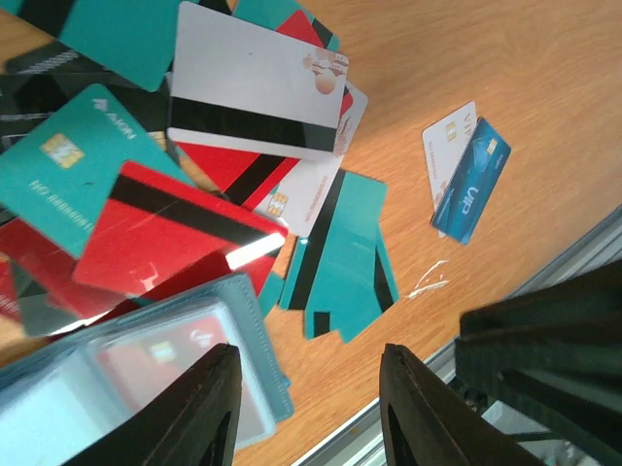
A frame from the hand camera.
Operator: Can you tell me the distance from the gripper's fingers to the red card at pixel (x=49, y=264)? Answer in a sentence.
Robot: The distance from the fingertips to the red card at pixel (x=49, y=264) is 0.115m.
